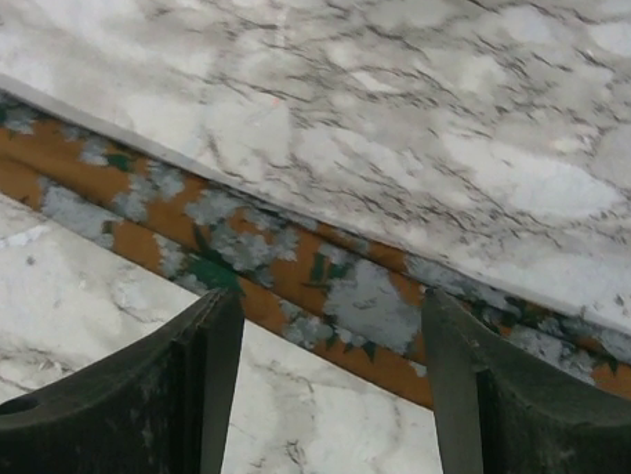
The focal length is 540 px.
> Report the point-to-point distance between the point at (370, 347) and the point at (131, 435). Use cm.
Estimated: 17 cm.
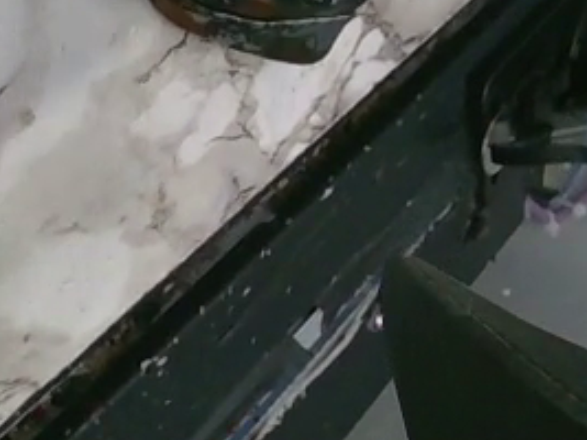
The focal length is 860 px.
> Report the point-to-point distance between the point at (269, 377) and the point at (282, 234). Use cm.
Estimated: 5 cm.
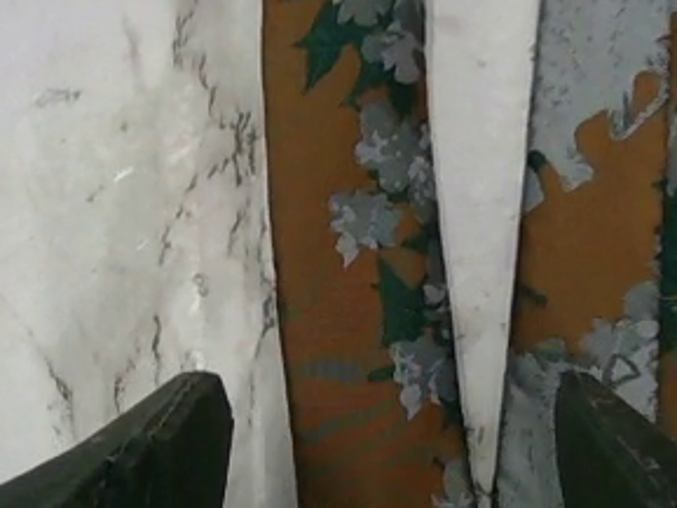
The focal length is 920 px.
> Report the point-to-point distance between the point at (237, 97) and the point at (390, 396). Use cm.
Estimated: 7 cm.
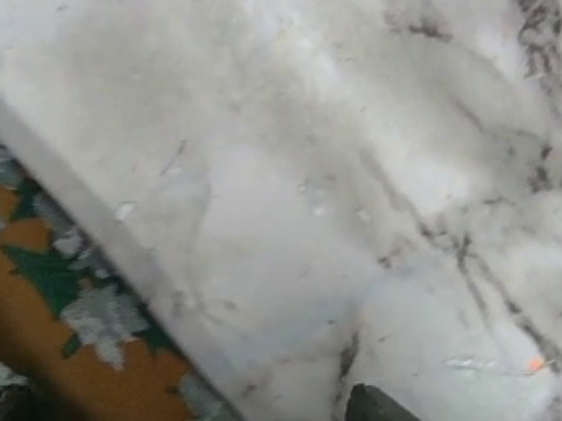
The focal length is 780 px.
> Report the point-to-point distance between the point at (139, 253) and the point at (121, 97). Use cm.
Estimated: 3 cm.
